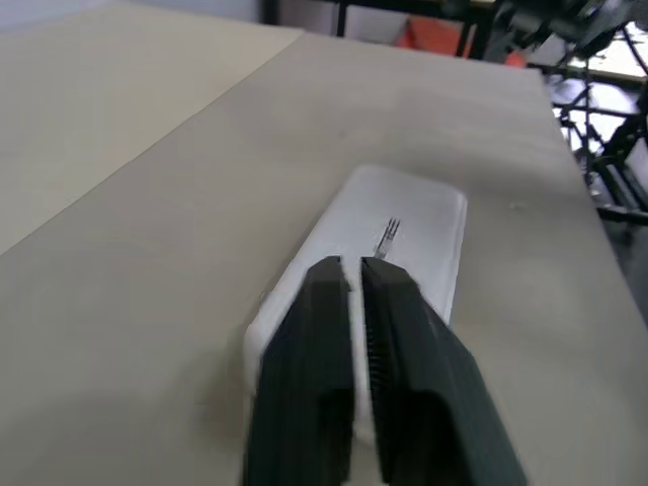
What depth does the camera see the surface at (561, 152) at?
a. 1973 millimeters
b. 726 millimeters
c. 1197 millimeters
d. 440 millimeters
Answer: d. 440 millimeters
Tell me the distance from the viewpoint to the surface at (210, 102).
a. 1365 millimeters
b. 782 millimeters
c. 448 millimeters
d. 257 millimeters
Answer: c. 448 millimeters
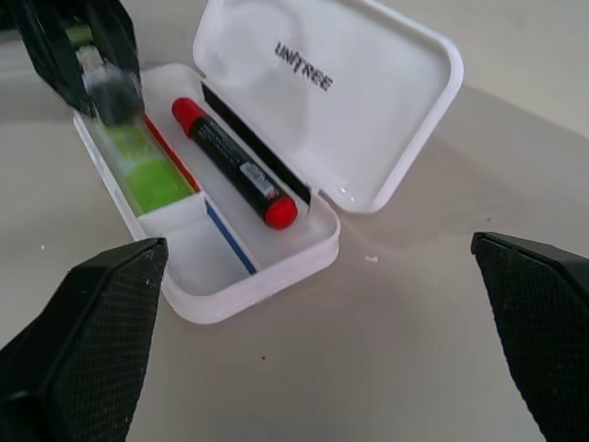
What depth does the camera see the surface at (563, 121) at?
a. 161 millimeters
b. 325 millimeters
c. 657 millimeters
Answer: b. 325 millimeters
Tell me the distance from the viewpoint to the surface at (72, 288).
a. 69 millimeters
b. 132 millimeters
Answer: a. 69 millimeters
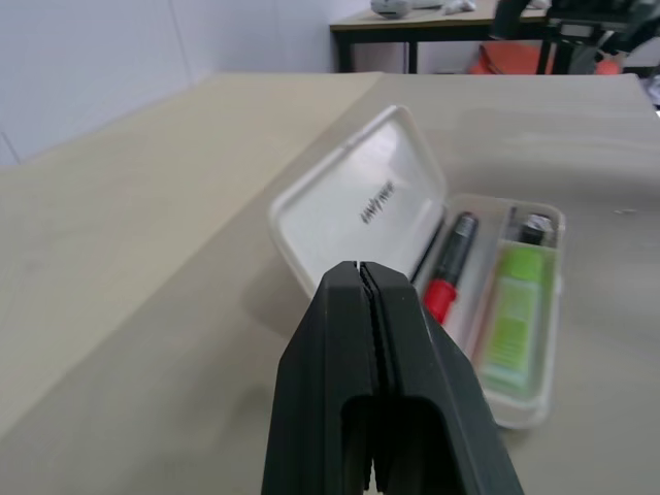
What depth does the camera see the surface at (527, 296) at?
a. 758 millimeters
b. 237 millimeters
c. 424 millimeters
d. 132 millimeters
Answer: b. 237 millimeters
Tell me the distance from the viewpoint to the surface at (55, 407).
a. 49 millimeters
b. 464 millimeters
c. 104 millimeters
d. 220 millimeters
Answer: d. 220 millimeters
